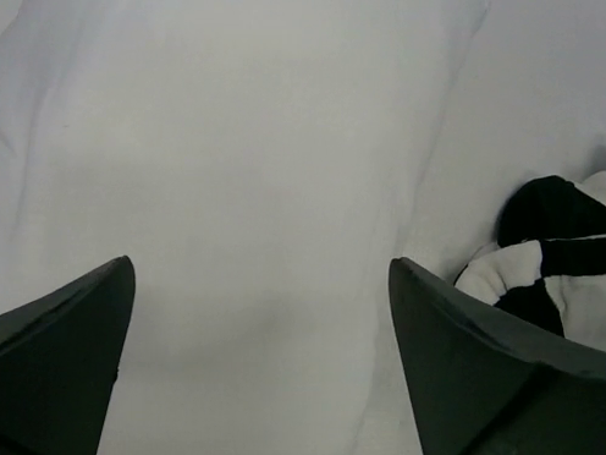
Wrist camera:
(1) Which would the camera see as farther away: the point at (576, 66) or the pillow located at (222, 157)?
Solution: The point at (576, 66).
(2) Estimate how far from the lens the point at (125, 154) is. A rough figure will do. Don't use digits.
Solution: Twenty centimetres.
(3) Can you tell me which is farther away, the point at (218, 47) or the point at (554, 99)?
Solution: The point at (554, 99).
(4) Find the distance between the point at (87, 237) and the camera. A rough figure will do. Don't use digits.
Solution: Nineteen centimetres.
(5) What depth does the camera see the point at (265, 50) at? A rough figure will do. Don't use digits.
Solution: Twenty-four centimetres.
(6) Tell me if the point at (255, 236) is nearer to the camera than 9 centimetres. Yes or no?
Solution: No.
